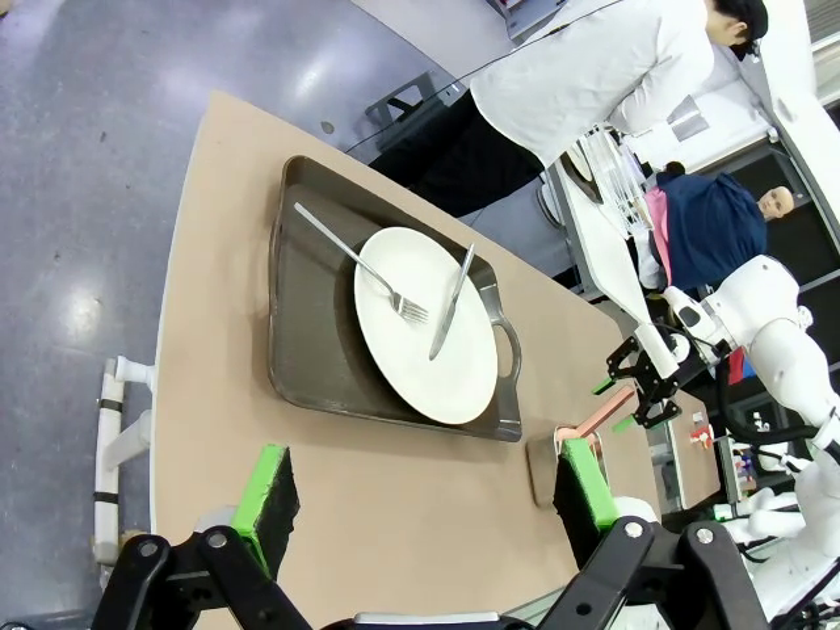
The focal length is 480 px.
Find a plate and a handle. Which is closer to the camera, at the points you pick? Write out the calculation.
Plate: at (450, 387), depth ≈ 56.8 cm
Handle: at (305, 213), depth ≈ 48.1 cm
Depths: 48.1 < 56.8
Closer: handle
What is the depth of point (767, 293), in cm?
52.0
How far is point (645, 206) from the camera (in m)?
2.038
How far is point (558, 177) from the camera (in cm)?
148.8
